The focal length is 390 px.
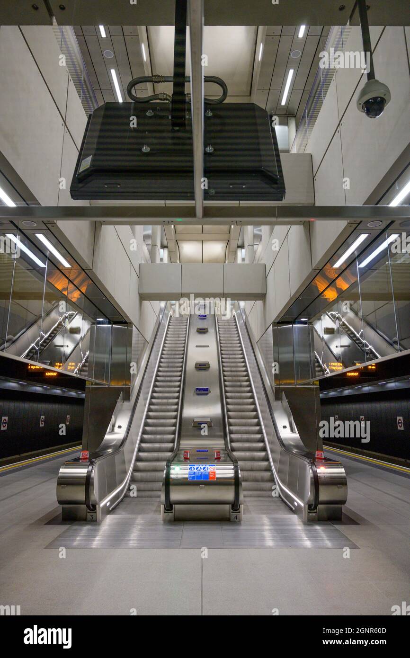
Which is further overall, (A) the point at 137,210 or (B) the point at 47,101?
(B) the point at 47,101

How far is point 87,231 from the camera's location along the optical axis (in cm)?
646

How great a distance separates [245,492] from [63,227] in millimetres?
5992

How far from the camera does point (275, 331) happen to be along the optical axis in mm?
10242

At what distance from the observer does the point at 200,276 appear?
11.6m

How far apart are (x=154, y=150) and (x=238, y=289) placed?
8014mm

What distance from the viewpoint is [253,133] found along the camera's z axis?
350cm

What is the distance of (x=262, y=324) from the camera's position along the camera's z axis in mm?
11773

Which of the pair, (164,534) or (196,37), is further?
(164,534)

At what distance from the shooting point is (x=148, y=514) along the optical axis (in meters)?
6.52

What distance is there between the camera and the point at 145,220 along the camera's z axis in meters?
4.46

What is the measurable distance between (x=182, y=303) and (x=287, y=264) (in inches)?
448

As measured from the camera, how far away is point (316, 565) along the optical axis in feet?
13.7

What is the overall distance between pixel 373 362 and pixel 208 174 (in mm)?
3673

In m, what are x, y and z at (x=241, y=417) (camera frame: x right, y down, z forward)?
(0.94, 2.30, 10.24)

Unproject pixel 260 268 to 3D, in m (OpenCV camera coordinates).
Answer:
(1.60, -1.75, 11.38)

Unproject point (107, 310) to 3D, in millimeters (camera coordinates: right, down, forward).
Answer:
(-2359, -440, 9484)

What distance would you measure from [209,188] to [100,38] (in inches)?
300

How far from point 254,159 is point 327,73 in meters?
3.81

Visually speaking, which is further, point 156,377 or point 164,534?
point 156,377

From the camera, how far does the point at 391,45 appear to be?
3863 millimetres
